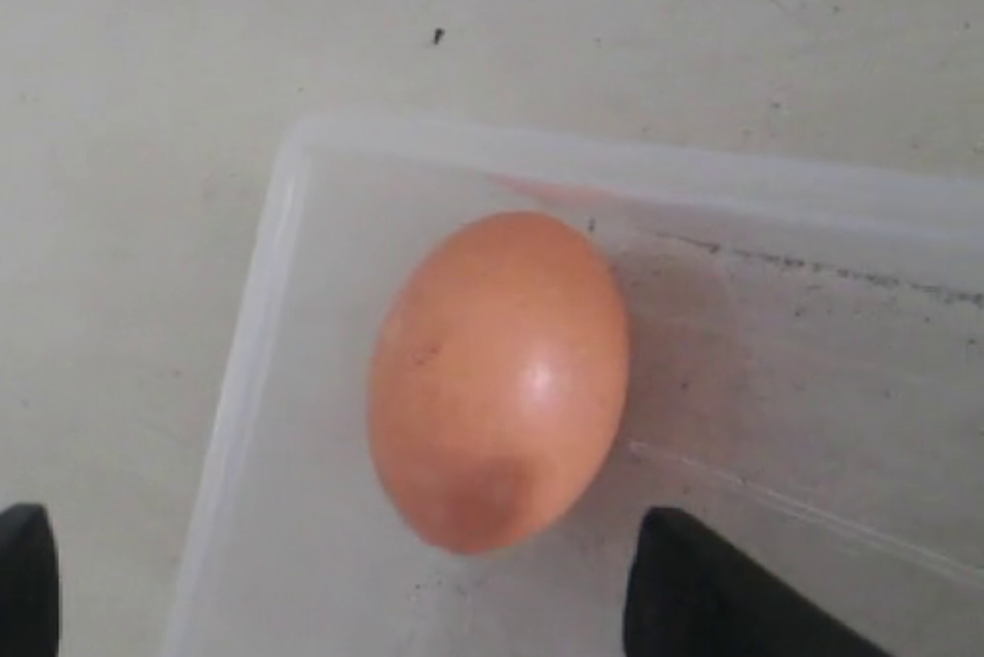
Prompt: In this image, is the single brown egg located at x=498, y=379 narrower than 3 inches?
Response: Yes.

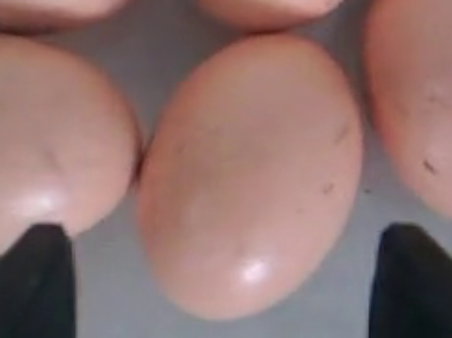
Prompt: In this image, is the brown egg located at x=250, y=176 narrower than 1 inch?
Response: No.

